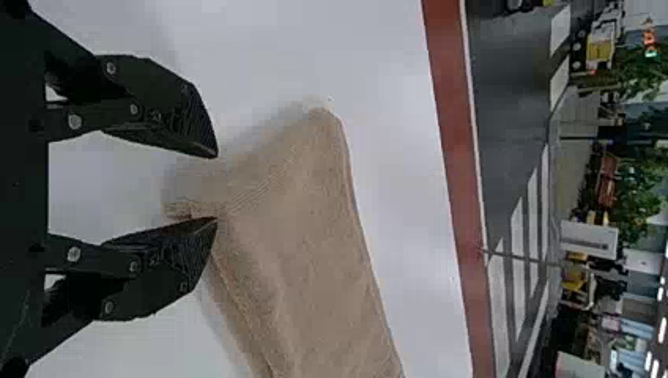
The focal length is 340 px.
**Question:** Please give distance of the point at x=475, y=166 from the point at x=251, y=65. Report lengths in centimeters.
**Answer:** Roughly 315.1 centimeters in a straight line.

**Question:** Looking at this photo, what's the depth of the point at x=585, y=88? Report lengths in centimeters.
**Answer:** Its depth is about 713.8 centimeters.

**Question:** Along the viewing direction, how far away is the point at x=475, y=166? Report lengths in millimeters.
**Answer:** The point at x=475, y=166 sits about 3126 millimeters away.

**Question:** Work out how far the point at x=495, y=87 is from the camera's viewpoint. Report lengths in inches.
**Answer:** Estimated at 135.4 inches.

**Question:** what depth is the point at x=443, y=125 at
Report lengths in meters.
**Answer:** About 2.515 meters.

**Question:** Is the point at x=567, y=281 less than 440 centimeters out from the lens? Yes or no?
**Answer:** No

